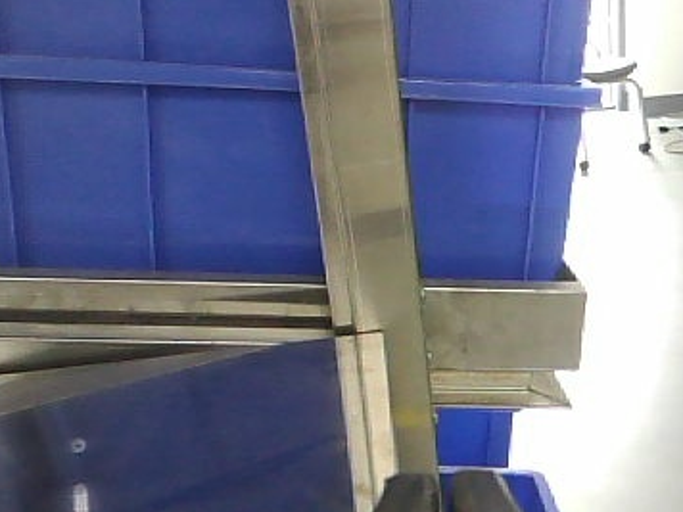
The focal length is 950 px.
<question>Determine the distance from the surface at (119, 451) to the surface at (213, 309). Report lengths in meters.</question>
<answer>approximately 0.190 meters</answer>
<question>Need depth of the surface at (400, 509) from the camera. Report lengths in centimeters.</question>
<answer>approximately 11.0 centimeters</answer>
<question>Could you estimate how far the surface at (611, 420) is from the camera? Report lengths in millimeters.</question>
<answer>approximately 1901 millimeters</answer>
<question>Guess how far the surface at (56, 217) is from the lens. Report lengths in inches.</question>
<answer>approximately 28.7 inches</answer>
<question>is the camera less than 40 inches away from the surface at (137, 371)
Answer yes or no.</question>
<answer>yes</answer>
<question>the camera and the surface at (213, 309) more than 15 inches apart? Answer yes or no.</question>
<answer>yes</answer>
